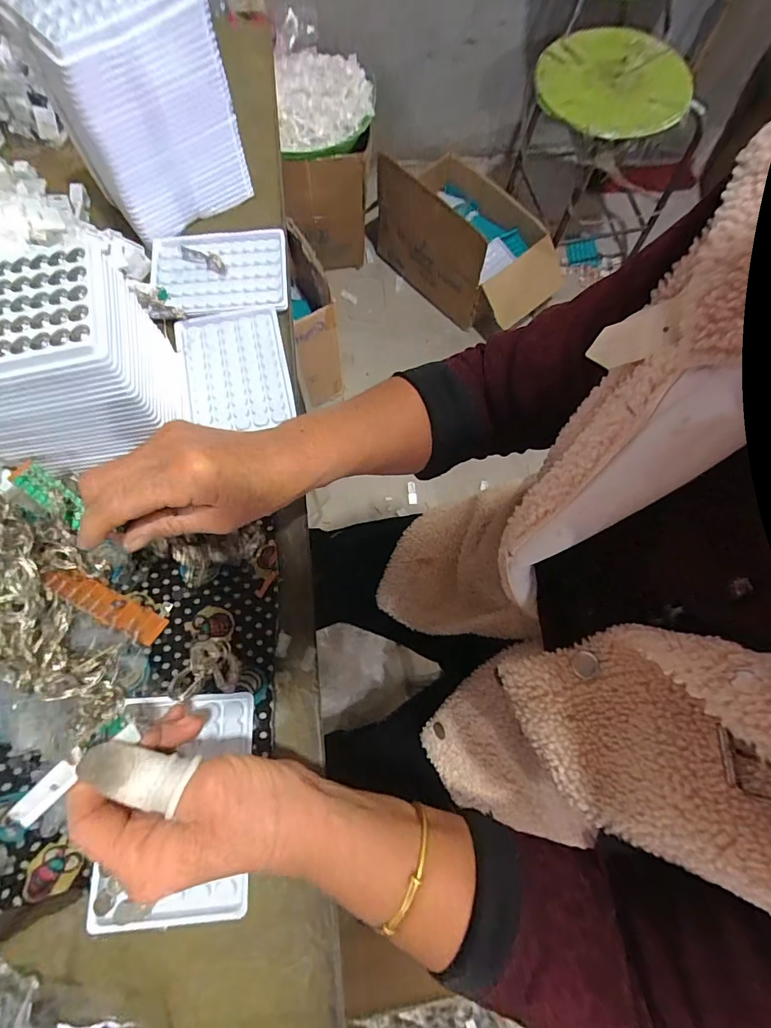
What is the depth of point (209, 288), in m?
0.438
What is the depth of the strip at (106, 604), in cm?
33.3
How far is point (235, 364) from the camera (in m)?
0.410
